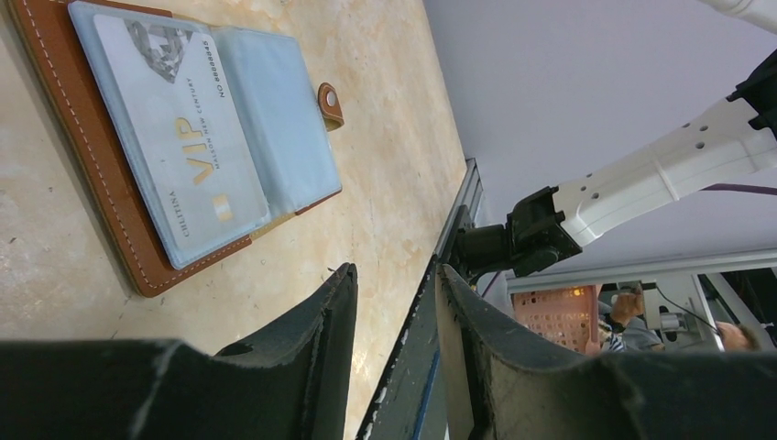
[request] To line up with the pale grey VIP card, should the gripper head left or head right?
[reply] left
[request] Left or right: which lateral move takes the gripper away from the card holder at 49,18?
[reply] right
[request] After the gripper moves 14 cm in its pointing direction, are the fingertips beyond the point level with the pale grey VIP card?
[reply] Yes.
